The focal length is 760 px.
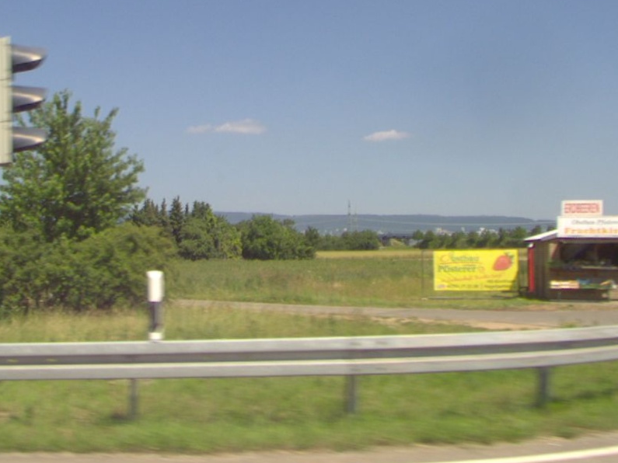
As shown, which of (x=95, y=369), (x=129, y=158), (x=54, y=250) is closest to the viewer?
(x=95, y=369)

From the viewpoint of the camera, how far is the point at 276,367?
636 cm

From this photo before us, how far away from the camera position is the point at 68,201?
2206 cm

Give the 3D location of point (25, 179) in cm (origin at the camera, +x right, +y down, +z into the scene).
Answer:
(-787, -144, 2027)

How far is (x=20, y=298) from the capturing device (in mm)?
18216

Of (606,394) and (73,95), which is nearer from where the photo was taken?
(606,394)

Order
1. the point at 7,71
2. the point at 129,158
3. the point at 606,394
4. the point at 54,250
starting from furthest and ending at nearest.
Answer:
1. the point at 129,158
2. the point at 54,250
3. the point at 606,394
4. the point at 7,71

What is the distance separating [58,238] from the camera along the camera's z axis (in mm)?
20901

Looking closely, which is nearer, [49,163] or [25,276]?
[25,276]

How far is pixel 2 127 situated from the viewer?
6.61m

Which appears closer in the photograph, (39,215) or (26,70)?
(26,70)

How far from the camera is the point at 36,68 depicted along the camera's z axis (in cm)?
701

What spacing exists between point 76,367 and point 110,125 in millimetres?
16457

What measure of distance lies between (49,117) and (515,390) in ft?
55.9

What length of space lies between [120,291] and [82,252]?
4.97 ft

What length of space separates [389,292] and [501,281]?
419cm

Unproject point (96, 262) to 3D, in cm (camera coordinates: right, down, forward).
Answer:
(-548, 75, 1915)

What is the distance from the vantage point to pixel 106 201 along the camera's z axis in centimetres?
2074

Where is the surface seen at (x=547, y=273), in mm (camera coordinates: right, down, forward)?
(8510, 1517, 30302)

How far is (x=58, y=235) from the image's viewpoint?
20.9 meters

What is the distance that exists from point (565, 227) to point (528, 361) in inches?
929

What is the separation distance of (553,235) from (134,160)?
52.8 feet

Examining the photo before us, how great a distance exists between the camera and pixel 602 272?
97.1 feet
